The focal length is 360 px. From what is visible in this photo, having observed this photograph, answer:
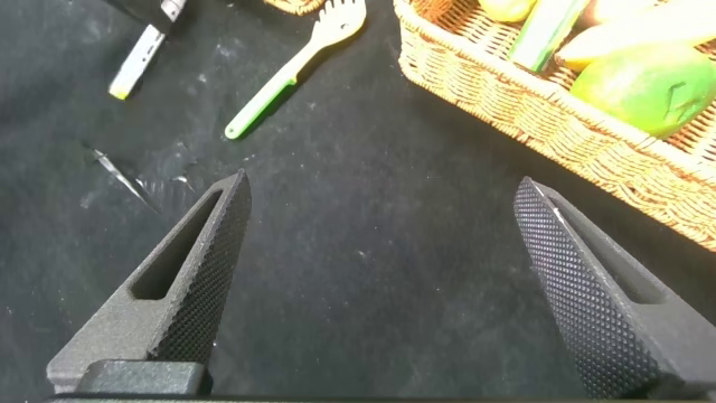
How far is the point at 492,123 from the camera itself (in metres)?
0.29

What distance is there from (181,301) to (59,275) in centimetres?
32.8

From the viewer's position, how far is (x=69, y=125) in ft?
1.20

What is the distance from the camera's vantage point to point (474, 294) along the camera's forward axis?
9.92 inches

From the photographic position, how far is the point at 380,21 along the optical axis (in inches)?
13.38

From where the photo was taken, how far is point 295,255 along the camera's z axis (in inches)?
11.23

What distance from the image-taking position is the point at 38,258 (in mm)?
324

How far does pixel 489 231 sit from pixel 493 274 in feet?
0.10

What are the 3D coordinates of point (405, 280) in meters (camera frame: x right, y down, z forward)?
(0.036, 0.054, 0.264)

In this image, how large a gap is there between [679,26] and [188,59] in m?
0.41

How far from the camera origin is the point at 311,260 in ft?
0.93

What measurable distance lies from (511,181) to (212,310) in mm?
240

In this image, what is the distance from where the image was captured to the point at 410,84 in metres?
0.31

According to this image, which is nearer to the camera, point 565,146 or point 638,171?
point 638,171

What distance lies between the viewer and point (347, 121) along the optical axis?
1.028ft

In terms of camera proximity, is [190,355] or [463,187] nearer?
[190,355]

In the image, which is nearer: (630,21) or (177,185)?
(630,21)

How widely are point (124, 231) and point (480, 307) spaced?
11.87 inches

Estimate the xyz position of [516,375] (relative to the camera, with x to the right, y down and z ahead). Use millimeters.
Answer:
(103, 110, 233)

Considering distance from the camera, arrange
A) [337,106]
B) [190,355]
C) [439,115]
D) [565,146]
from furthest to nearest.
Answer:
1. [337,106]
2. [439,115]
3. [565,146]
4. [190,355]

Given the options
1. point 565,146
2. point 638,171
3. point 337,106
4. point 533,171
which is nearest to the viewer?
point 638,171

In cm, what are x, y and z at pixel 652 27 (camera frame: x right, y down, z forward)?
(20.6, -12.4, 25.0)

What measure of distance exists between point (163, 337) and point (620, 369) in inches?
3.58
